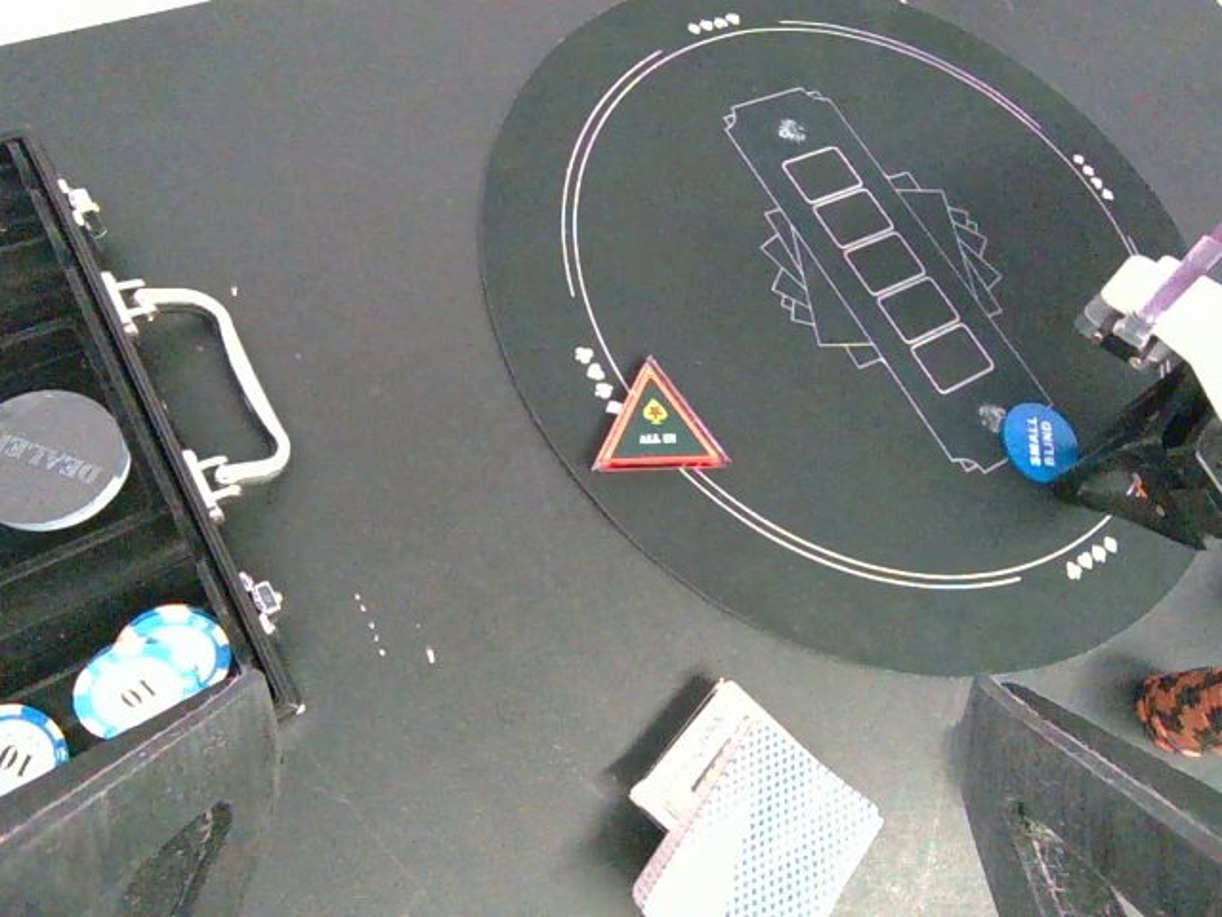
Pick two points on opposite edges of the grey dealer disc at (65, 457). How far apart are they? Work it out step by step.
Real span ≈ 5.9 cm
Endpoints: (65, 392), (65, 528)
Apparent span = 528 − 392 = 136 px
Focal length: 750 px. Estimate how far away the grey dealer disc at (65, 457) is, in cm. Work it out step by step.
Distance from the camera = focal length × real span ÷ apparent span = 750 × 5.9 ÷ 136 = 32.5 cm
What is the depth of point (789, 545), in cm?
37.6
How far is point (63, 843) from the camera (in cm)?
6.1
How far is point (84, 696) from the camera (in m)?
0.268
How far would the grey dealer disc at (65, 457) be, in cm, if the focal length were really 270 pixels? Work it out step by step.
Distance from the camera = focal length × real span ÷ apparent span = 270 × 5.9 ÷ 136 = 11.7 cm
